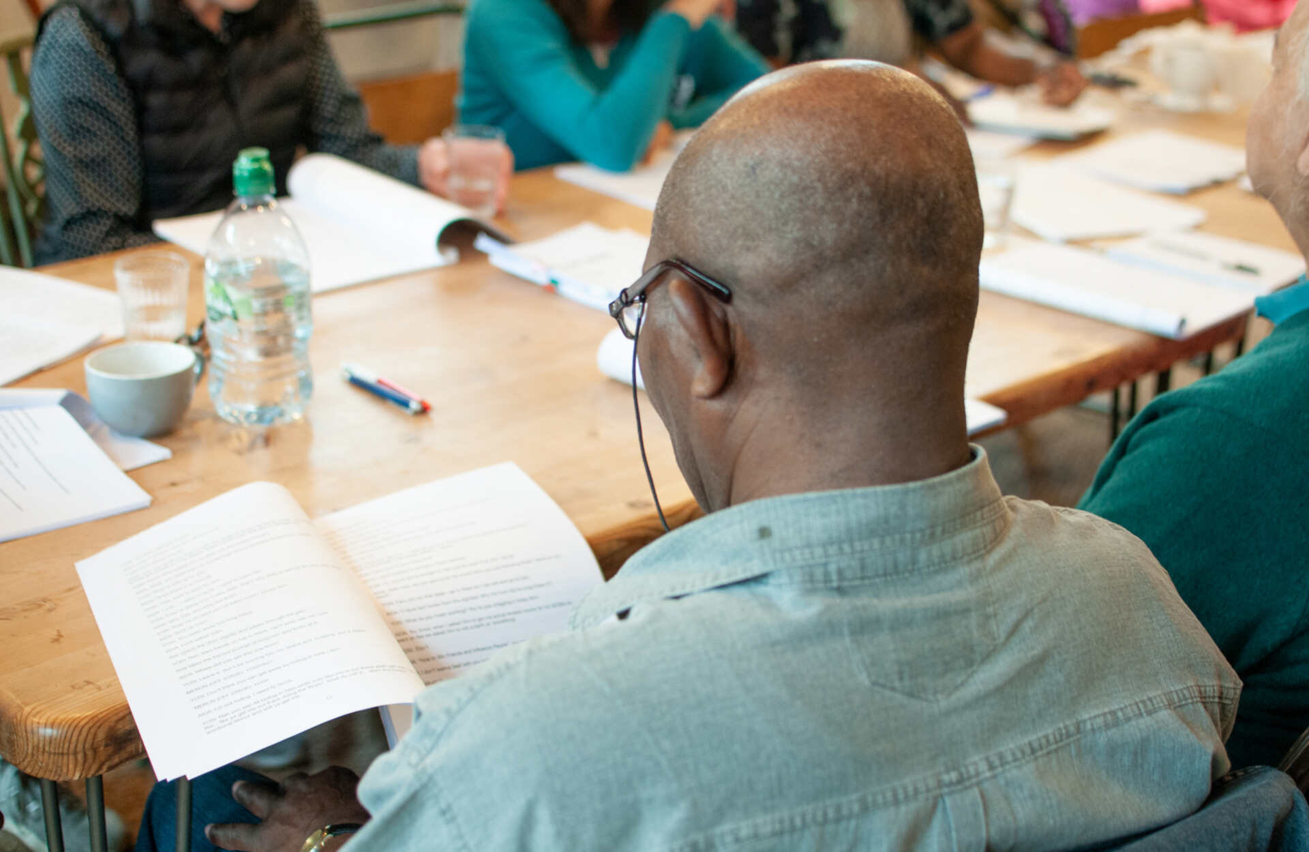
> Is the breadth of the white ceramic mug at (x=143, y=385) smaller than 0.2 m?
Yes.
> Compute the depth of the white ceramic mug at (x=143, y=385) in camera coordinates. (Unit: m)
1.41 m.
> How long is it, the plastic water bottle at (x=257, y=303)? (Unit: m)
0.24 m.
